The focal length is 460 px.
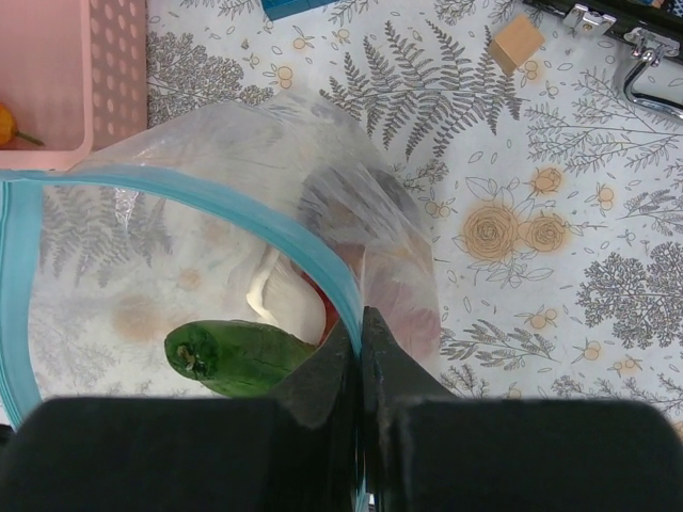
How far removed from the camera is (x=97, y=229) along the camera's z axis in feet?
1.246

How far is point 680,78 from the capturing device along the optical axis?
31.8 cm

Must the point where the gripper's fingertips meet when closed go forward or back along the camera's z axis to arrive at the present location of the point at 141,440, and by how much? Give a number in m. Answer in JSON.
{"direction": "back", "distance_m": 0.116}

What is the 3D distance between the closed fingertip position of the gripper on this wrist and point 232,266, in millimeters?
238

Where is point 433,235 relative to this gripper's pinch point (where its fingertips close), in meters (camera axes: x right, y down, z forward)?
(0.064, -0.036, 0.199)

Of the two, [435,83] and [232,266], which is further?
[232,266]

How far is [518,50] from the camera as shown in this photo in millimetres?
308

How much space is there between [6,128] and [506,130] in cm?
37.9

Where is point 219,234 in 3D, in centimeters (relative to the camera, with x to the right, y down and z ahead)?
(-9.5, -1.7, 36.7)

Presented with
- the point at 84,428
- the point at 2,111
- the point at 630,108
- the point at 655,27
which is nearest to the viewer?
the point at 84,428

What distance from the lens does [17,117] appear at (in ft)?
1.233

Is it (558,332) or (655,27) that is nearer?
(655,27)

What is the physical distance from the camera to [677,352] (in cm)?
33.5

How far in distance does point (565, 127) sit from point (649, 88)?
6.5cm

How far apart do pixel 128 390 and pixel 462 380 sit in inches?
10.76

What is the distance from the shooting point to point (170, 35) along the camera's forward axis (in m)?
0.358

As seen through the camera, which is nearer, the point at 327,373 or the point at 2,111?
the point at 327,373

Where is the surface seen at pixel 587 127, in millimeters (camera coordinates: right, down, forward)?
(181, -94, 329)

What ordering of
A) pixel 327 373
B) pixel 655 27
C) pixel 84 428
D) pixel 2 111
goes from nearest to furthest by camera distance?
pixel 84 428, pixel 327 373, pixel 655 27, pixel 2 111

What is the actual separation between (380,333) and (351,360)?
1.5cm

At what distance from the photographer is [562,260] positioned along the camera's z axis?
0.339 metres

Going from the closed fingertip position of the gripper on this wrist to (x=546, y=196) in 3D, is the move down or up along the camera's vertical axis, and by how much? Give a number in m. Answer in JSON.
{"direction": "up", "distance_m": 0.064}

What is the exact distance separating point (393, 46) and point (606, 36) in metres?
0.154

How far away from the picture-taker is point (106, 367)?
15.29 inches

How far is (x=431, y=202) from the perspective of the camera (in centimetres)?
34.6

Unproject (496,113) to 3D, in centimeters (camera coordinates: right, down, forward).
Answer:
(11.5, -10.5, 33.6)
